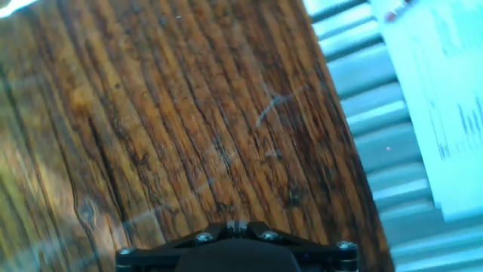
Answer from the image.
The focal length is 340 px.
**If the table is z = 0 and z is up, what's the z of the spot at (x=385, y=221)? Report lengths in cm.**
0.0 centimetres

